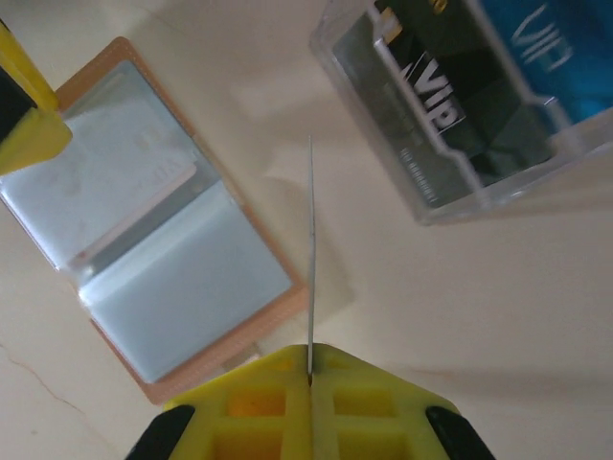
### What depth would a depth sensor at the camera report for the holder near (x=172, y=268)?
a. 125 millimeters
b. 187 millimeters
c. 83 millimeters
b

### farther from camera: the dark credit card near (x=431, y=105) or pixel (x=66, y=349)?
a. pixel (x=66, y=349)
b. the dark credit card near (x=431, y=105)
a

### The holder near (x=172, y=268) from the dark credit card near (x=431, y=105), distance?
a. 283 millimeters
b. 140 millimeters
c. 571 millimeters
b

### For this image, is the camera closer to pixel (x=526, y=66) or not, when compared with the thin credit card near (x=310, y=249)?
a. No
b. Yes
b

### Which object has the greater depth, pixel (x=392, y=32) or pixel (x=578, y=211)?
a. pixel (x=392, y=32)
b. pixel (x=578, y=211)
b

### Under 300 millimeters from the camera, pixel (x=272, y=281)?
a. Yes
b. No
a

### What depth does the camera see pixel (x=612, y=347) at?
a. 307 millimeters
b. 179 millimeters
b

